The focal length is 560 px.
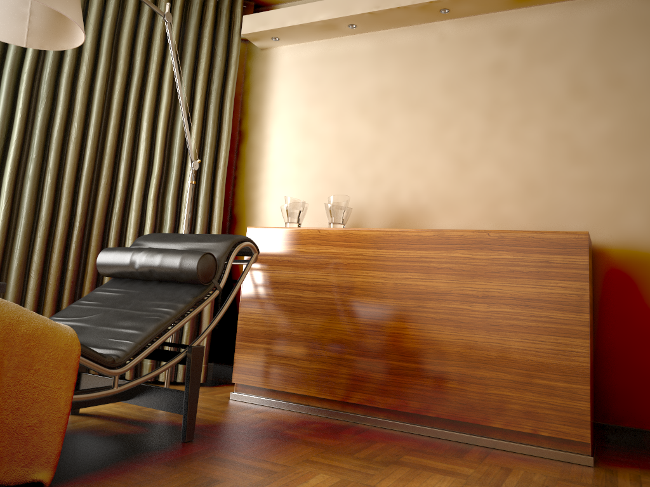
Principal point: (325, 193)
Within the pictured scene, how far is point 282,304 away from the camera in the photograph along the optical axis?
284 centimetres

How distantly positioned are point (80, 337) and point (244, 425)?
0.79 m

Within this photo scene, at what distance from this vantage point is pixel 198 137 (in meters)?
3.44

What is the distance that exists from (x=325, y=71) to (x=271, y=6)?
0.70m

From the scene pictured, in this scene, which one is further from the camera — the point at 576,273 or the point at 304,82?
the point at 304,82

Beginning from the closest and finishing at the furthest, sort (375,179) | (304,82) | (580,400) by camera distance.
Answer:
1. (580,400)
2. (375,179)
3. (304,82)

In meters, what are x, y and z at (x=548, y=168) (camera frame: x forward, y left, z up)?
(2.81, -1.12, 0.12)

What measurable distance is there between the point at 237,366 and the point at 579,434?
1.61 m

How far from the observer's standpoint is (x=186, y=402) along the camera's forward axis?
2.06 meters

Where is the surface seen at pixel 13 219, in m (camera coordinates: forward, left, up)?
(3.09, 1.72, -0.14)

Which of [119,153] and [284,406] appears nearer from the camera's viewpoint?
[284,406]

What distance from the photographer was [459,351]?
94.8 inches

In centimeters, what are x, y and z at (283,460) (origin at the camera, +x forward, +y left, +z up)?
(192, 14, -91)

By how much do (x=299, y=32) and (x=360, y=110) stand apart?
642mm

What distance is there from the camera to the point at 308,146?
3.48m

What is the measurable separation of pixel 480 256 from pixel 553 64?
1.16 meters

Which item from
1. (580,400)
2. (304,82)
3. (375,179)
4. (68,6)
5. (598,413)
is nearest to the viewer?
(68,6)

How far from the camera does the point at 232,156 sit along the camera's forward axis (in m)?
3.71

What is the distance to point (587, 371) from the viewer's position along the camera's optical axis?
7.16 feet

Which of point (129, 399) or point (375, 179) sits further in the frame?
point (375, 179)

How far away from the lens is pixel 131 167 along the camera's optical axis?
3389 mm

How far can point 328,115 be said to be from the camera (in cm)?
346

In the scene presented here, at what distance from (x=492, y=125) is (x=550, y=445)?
156cm
